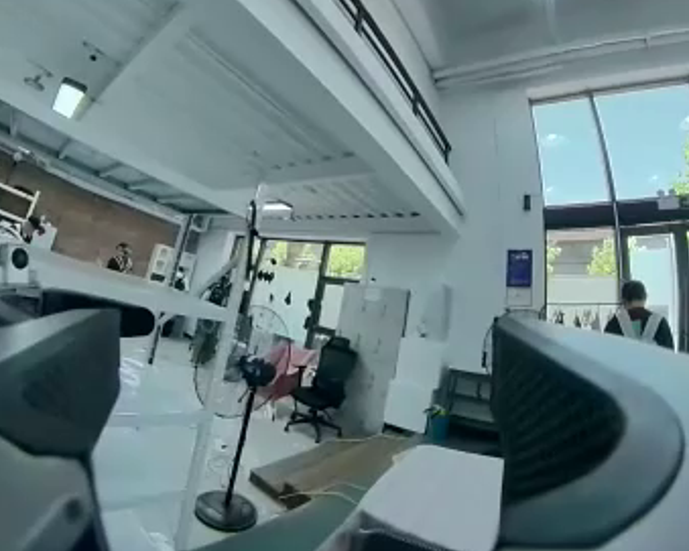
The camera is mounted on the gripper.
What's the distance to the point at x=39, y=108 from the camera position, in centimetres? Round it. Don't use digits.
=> fifty-five centimetres
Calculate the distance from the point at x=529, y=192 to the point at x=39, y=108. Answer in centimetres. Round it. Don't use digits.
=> four hundred sixty-five centimetres
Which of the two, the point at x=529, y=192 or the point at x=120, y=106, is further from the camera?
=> the point at x=529, y=192
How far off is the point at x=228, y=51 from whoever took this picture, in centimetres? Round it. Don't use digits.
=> one hundred fifty-two centimetres
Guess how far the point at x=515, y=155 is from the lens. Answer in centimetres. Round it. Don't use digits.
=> three hundred eighty-two centimetres
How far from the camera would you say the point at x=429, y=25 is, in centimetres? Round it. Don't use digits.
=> three hundred thirty-five centimetres
